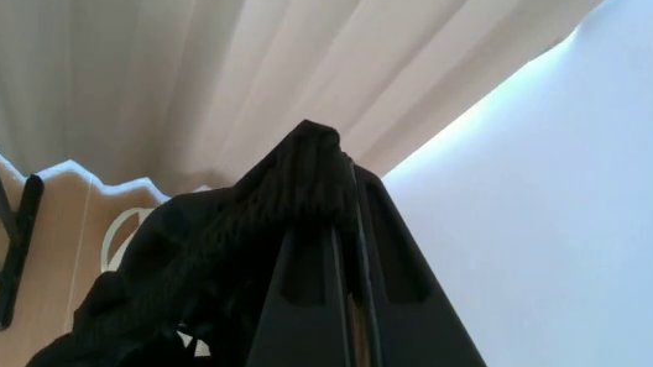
> Check whether the distance from the camera to the spot at (473, 252) exceeds 48 inches. Answer in JSON.
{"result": false}
> Work out how far the spot at (567, 321) is from the spot at (31, 73). Measure in inches. Round it. Answer in JSON.
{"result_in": 45}
> How much distance separates the camera from the spot at (271, 137) in inches? Round it. Answer in JSON.
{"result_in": 41}
> What's the as-the-crow-flies distance from the spot at (460, 26) to the spot at (120, 99) in inches? Round it. Answer in JSON.
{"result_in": 29}
